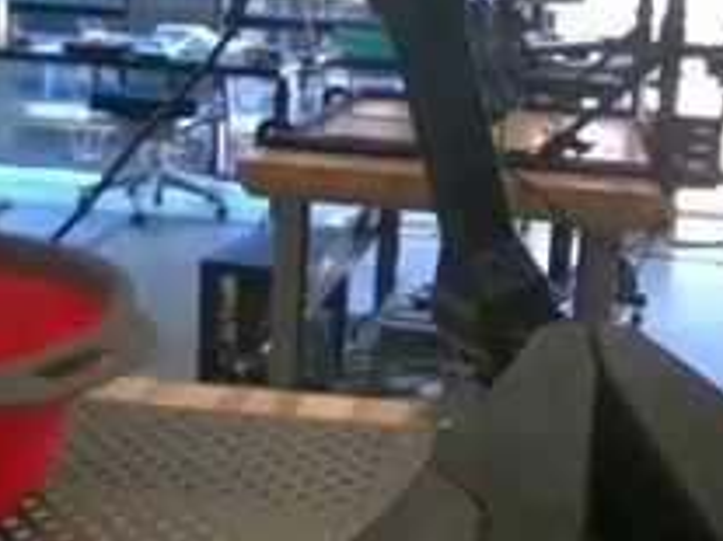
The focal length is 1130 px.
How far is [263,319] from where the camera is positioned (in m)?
2.522

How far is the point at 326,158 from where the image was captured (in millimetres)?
1993

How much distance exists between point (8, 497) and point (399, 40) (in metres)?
0.337

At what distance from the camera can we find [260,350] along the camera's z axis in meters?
2.534

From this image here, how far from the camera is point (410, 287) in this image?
3149 millimetres

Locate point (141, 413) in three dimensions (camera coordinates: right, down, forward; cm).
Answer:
(-9.9, 6.5, 54.4)

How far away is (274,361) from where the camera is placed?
2153 millimetres

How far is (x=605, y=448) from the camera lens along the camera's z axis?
0.087 meters

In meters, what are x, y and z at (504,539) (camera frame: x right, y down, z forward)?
(0.008, 0.015, 0.065)

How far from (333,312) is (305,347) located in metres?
0.408

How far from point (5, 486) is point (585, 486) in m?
0.393

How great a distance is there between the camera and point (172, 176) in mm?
4230

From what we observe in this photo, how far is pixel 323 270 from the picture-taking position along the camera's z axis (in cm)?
248.0

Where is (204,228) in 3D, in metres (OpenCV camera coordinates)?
(-0.558, -0.162, 4.241)

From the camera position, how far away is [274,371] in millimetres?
2162
